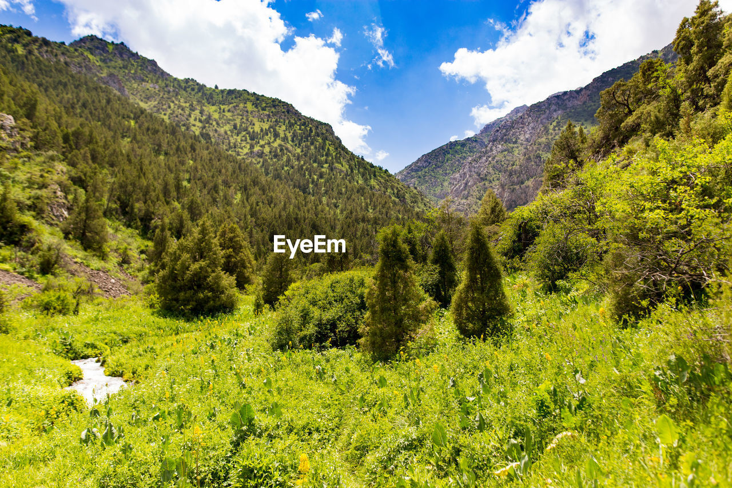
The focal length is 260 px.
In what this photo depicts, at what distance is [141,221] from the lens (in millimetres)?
46094

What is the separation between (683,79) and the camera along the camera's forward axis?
55.8 feet

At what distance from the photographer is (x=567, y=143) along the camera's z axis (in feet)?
94.7

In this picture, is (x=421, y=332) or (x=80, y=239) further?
(x=80, y=239)

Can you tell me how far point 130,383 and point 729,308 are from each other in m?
14.2

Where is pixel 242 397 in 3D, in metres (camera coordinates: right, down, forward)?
(-2.95, 3.65, 6.08)

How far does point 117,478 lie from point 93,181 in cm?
5653

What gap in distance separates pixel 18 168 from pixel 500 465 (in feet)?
172

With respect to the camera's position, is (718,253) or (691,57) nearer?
(718,253)

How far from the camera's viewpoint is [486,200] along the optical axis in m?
34.3

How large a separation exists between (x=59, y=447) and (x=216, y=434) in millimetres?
2808

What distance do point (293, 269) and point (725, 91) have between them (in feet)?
86.7

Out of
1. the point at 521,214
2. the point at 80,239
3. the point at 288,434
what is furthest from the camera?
the point at 80,239

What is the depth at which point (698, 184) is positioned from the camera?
19.6 feet

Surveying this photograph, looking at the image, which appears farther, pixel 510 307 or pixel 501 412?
pixel 510 307

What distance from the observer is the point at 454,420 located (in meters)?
4.33

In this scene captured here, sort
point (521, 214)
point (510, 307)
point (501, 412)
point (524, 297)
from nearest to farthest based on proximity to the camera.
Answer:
point (501, 412)
point (510, 307)
point (524, 297)
point (521, 214)

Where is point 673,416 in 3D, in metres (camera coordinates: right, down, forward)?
(3.17, 1.77, 2.63)

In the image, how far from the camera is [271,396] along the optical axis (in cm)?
620

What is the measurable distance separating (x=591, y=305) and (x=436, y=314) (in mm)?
6621

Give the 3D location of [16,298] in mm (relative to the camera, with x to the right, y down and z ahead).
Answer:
(-20149, 3168, 14734)

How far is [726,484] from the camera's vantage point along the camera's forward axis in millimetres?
1629

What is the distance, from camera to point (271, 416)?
4902mm
